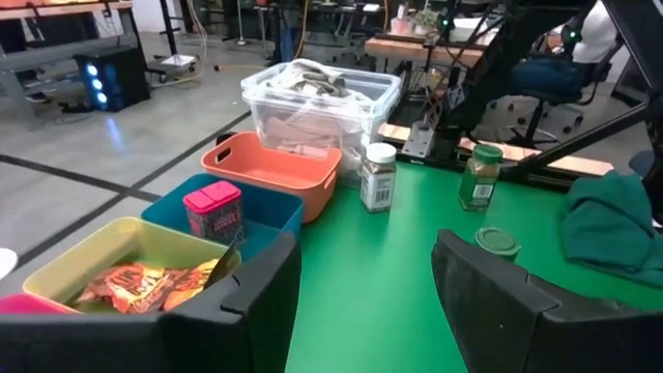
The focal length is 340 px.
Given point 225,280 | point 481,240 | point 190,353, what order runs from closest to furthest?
point 190,353 → point 225,280 → point 481,240

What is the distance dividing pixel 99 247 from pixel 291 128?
12.98 inches

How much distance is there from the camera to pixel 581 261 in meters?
0.474

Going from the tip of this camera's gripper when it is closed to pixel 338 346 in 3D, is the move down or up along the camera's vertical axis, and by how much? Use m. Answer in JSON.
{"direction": "down", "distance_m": 0.149}

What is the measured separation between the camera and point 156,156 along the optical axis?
2359 mm

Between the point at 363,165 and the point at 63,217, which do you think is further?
the point at 63,217

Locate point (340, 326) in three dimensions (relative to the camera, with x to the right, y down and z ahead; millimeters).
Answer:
(6, 155, 378)

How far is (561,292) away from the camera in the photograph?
6.5 cm

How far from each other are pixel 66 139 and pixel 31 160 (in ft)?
1.104

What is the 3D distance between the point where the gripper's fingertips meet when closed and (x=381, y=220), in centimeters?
43.9

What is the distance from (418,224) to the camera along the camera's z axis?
0.539 metres

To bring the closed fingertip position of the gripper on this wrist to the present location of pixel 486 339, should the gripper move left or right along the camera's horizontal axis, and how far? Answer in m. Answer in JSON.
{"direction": "right", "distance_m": 0.024}

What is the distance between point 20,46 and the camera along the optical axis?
8.561 ft

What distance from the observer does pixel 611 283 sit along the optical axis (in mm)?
445

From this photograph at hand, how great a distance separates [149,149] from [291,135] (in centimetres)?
225.7

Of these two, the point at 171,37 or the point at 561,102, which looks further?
the point at 171,37

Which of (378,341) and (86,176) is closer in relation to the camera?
(378,341)

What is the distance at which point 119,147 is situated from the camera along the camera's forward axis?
8.057 feet

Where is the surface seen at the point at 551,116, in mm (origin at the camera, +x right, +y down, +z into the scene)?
(2121, -716, 3251)

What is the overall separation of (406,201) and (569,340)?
54.7 centimetres

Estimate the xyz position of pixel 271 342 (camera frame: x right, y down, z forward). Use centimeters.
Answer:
(-1.4, 3.3, 7.3)

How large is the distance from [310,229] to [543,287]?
46.1 centimetres

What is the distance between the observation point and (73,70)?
2995 mm

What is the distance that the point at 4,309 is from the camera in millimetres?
307

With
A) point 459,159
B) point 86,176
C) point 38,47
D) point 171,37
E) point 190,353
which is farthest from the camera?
point 171,37

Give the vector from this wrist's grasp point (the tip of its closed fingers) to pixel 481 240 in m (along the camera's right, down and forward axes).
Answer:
(0.143, 0.034, 0.240)

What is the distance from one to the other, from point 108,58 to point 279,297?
11.536 ft
